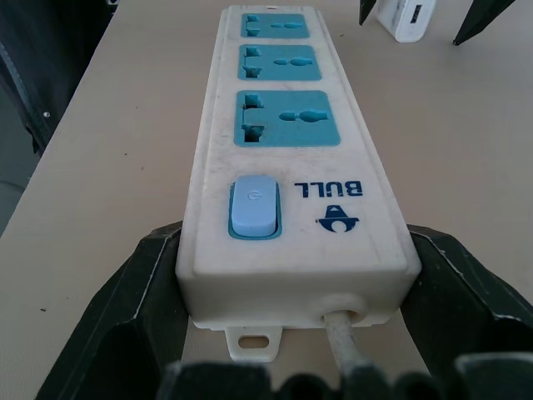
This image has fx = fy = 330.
- the blue switch at (254, 217) real width: 1.0 centimeters
- nearest to cam (the power strip at (295, 235)|the white charger at (405, 18)): the power strip
